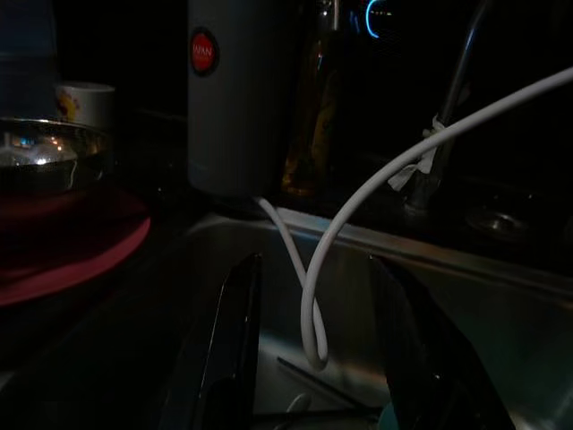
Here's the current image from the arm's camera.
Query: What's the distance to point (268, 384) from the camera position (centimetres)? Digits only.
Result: 44.3
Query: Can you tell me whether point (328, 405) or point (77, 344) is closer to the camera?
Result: point (77, 344)
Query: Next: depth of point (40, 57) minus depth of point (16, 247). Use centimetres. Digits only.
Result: 25.5
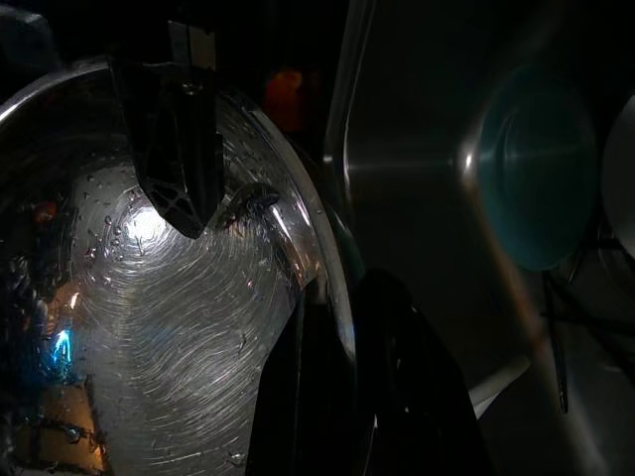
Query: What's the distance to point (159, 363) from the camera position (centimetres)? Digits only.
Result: 14.7
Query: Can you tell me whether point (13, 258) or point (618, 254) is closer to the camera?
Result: point (13, 258)
